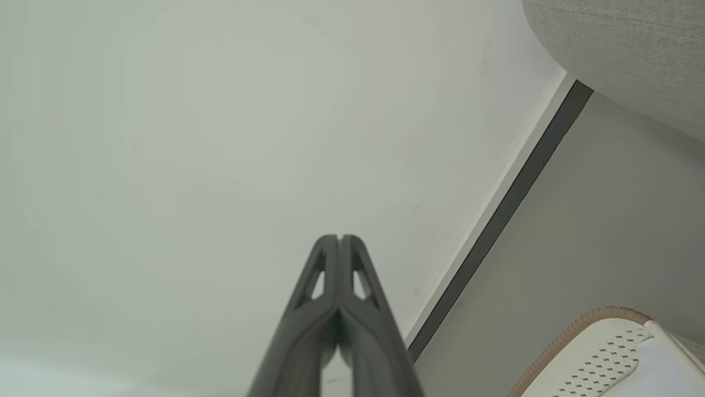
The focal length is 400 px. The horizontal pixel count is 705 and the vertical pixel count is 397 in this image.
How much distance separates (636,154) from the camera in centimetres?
58.3

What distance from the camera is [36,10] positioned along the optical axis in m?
0.557

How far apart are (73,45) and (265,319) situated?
62.3cm

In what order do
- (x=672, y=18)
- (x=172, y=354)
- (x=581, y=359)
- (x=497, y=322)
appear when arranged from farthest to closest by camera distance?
(x=172, y=354) > (x=497, y=322) > (x=581, y=359) > (x=672, y=18)

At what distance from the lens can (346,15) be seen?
60.4cm

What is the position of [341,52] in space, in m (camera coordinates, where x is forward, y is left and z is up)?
(0.628, 0.017, 0.224)

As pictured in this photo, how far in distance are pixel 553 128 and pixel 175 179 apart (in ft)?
2.208

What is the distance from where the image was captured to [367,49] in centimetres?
62.9

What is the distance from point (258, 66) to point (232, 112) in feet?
0.291

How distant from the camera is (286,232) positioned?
78.0 centimetres

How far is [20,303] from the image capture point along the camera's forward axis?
0.807 m

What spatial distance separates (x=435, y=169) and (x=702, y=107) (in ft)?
1.663

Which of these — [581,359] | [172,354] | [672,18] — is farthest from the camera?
[172,354]

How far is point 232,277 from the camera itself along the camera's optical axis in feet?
2.704

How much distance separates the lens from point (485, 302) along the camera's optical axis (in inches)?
31.94

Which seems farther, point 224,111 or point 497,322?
point 497,322

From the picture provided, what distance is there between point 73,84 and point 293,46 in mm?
346

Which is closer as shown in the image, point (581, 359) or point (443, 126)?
point (581, 359)

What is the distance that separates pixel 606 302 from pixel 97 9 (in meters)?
0.836

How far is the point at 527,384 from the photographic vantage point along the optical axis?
476 millimetres

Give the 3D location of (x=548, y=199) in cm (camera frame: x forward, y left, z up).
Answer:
(72.8, -35.5, -0.2)

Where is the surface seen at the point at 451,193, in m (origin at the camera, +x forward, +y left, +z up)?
(0.768, -0.188, 0.010)
